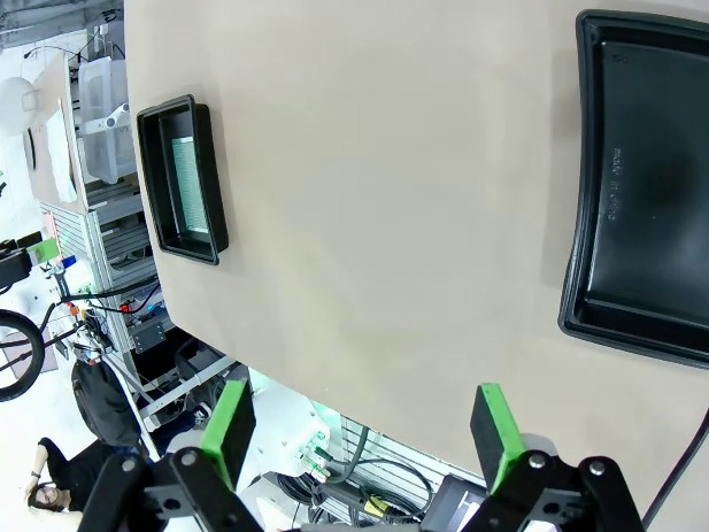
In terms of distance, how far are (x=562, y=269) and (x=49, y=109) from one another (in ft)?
5.664

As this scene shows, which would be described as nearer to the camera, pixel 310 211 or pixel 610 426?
pixel 610 426

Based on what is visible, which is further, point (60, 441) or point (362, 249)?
point (60, 441)

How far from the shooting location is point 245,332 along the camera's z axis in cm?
51.0

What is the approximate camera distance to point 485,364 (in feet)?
1.017

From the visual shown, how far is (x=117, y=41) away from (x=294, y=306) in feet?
8.802

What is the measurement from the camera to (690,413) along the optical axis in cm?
21.1

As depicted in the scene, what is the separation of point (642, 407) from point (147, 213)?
2.132 feet

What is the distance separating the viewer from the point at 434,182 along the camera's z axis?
0.936ft

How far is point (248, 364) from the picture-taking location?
1.755 feet

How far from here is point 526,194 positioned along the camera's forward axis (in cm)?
24.7

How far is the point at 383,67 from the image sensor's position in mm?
275

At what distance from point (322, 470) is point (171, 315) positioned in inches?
15.32

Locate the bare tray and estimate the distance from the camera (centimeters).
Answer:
(650, 197), 19.7 centimeters

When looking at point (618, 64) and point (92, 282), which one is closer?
point (618, 64)

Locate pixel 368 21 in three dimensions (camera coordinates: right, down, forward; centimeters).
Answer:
(1.0, -18.1, 26.7)

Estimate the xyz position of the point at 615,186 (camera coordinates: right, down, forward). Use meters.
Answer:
(0.155, -0.048, 0.208)

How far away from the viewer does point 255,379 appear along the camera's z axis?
2.592 feet
